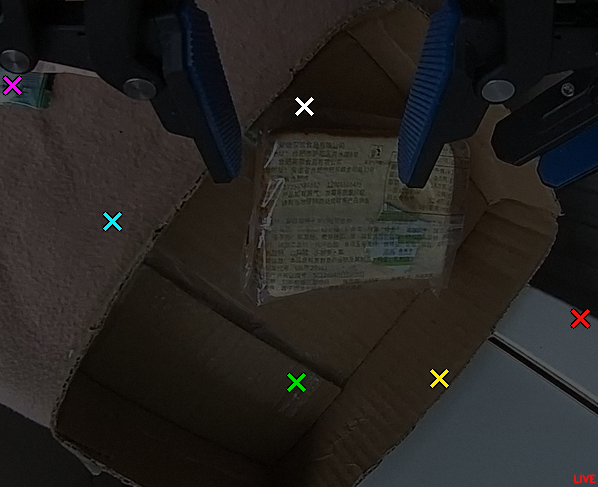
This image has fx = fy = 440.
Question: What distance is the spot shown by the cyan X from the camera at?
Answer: 21.2cm.

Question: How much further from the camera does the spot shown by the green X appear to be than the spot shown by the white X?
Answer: 3.9cm.

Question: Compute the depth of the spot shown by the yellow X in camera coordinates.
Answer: 23.3cm.

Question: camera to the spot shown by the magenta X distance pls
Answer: 17.3cm.

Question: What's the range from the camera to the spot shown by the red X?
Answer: 20.4cm.

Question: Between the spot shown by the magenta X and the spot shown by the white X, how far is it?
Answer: 15.1cm.

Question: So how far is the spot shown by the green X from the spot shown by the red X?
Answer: 17.3cm.

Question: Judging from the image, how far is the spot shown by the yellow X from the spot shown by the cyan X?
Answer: 19.8cm.

